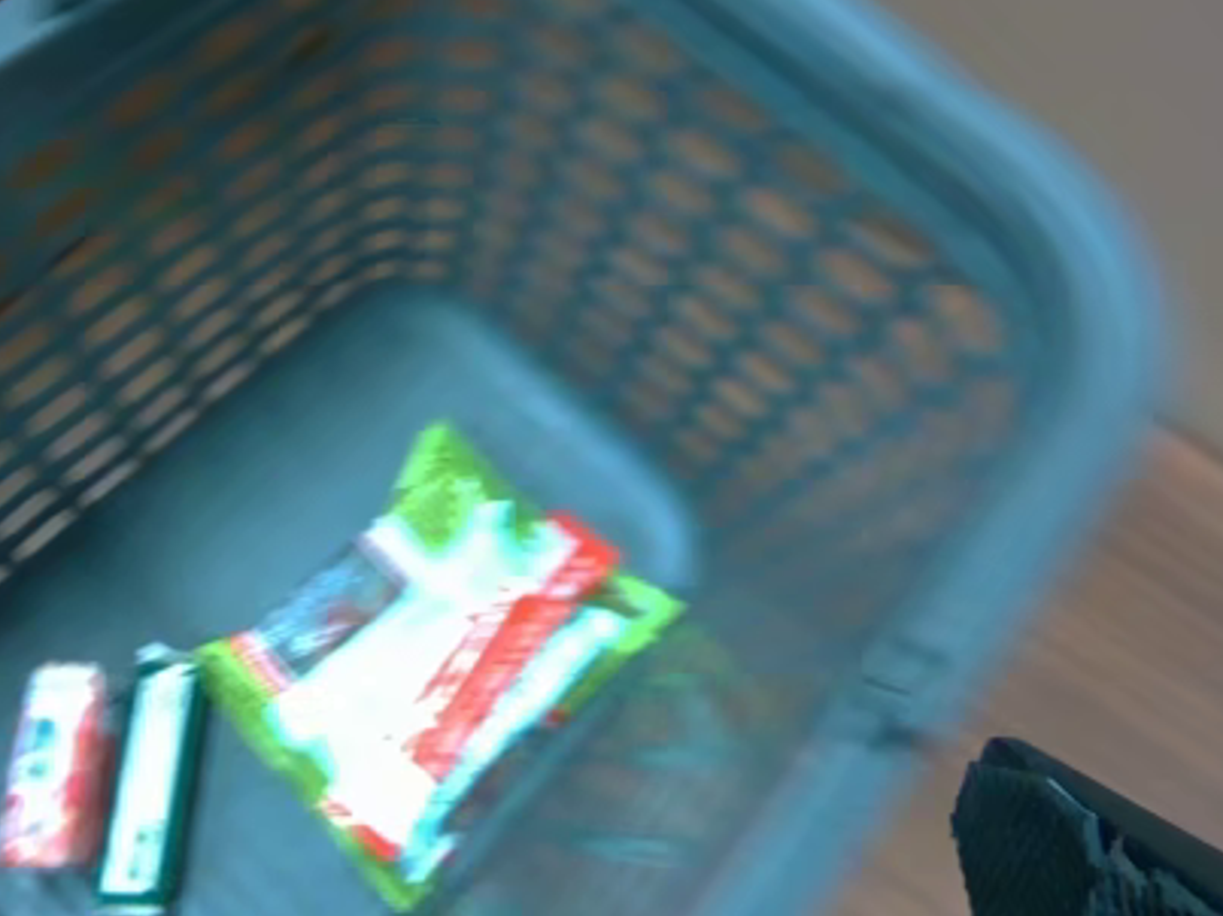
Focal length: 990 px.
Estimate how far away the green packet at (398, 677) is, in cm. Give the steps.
Physical size ≈ 15.9 cm
Opposite edges: (297, 790), (545, 515)
Size in pixels = √((545 - 297)² + (790 - 515)²) = 370 px
Depth = focal length · physical size / size in pixels = 990 · 15.9 / 370 = 42.5 cm
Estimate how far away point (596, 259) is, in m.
0.430
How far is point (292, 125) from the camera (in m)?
0.383
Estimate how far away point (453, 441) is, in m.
0.466
